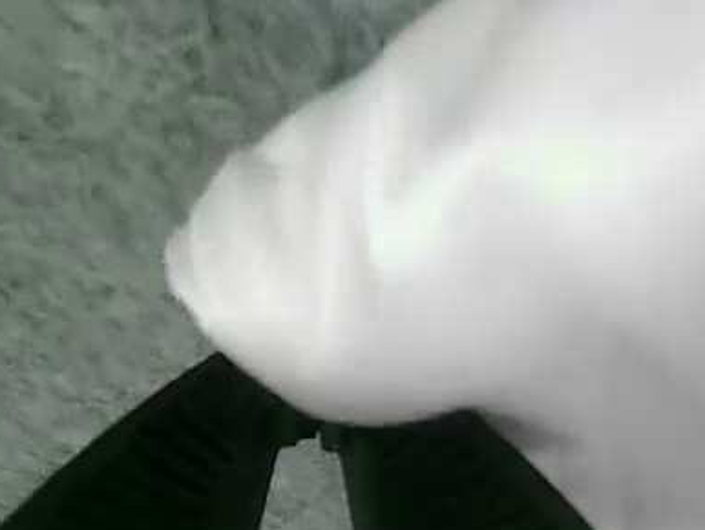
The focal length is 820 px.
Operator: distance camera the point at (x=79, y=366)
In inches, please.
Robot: Estimated at 5.9 in.
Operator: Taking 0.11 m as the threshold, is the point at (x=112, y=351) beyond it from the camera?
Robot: yes
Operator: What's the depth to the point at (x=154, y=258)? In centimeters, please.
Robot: I'd estimate 12.7 cm.
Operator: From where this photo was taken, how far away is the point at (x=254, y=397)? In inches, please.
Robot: Somewhere near 4.5 in.
